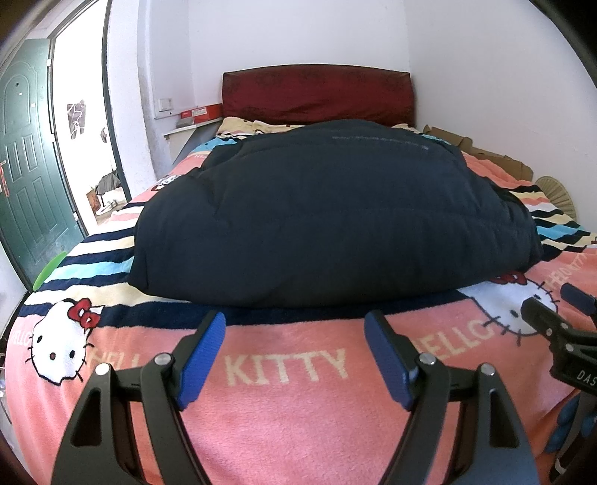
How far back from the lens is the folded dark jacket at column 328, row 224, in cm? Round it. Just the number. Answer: 16
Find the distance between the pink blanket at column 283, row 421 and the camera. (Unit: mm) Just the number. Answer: 117
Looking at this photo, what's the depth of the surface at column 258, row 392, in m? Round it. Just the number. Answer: 0.14
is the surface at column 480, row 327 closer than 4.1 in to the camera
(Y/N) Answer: N
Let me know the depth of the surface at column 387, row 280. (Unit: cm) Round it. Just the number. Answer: 17
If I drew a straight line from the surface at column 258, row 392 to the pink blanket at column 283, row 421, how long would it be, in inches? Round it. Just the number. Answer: 1
